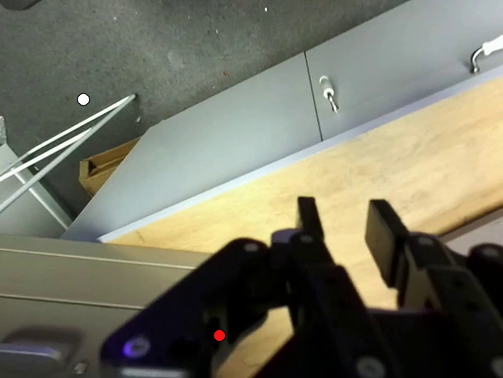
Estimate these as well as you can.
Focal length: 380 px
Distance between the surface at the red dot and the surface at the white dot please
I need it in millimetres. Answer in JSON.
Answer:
{"value_mm": 1073}
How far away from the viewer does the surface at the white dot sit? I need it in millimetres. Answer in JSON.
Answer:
{"value_mm": 1042}
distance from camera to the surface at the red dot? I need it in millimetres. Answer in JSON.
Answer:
{"value_mm": 103}
